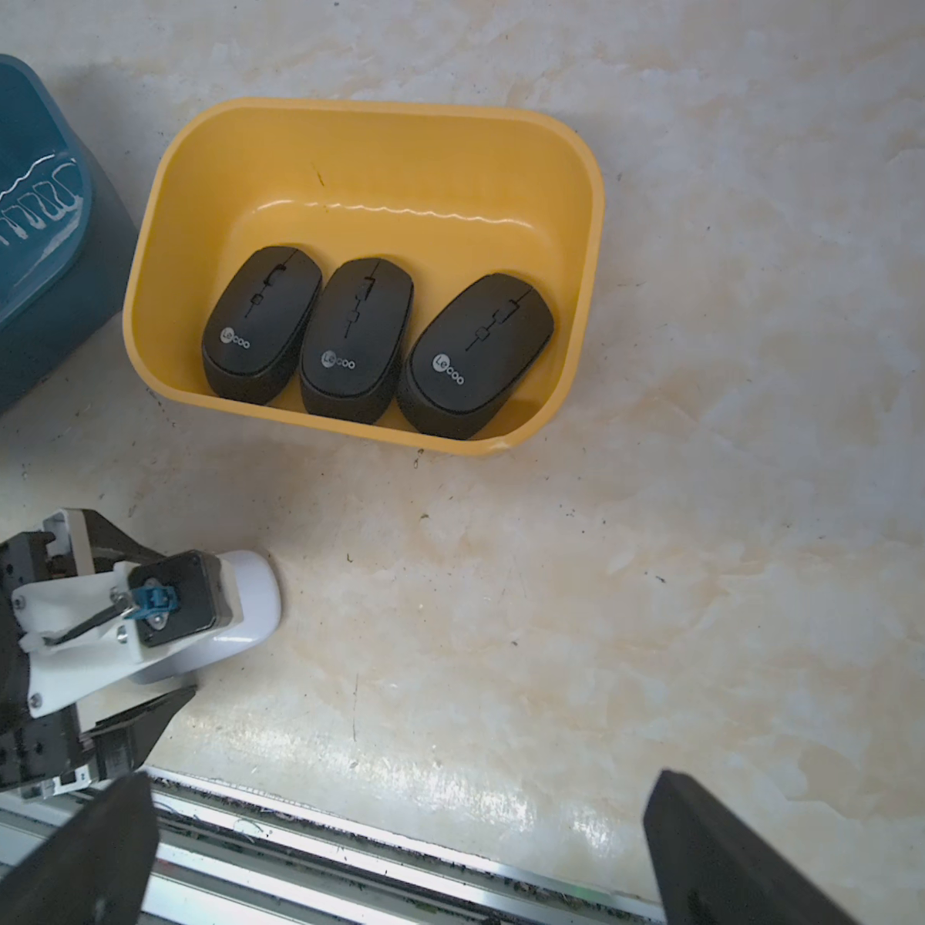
Current distance from fingertips to the yellow bin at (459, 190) (inches)? 11.9
